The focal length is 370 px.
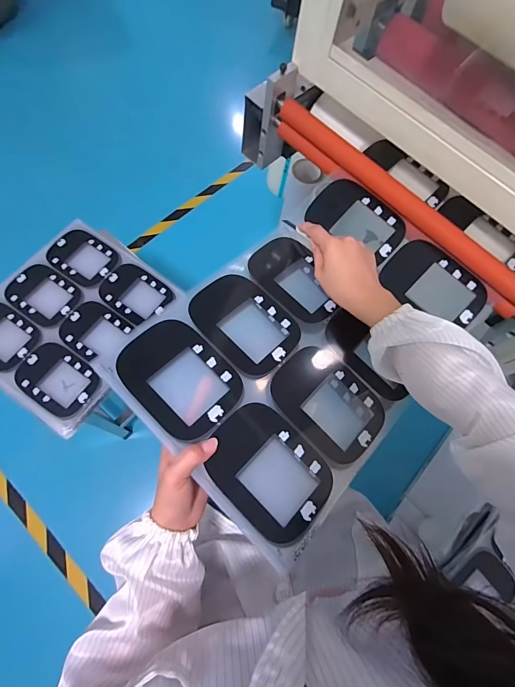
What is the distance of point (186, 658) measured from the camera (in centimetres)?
27.1

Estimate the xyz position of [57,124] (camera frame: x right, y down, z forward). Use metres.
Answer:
(-1.085, -1.189, 1.984)

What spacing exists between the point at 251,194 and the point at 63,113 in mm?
1380

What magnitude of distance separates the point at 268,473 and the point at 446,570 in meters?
0.60

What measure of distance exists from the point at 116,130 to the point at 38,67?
465 mm

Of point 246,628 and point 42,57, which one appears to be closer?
point 246,628

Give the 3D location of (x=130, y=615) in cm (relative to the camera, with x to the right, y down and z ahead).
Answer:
(-11.6, 24.8, 33.3)

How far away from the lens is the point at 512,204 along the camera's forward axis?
42.4 centimetres

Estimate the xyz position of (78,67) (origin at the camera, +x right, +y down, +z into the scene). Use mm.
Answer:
(-955, -1472, 1949)

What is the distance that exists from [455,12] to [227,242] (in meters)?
0.90

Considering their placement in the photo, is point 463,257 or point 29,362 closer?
point 463,257

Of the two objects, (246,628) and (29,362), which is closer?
(246,628)

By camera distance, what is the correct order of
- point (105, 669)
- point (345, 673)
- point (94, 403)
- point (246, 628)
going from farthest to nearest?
point (94, 403) → point (105, 669) → point (246, 628) → point (345, 673)

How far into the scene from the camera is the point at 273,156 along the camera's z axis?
594 mm

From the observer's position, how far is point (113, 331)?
2.181ft

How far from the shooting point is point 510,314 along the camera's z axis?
0.47 metres

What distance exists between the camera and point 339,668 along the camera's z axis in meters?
0.24

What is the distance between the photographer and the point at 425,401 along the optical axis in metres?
0.41

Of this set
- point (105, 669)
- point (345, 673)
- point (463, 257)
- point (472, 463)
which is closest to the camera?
point (345, 673)

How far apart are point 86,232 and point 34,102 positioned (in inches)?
67.51

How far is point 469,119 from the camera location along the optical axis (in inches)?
21.27

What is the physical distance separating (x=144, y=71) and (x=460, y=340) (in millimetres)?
2512

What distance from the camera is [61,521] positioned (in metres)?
1.03
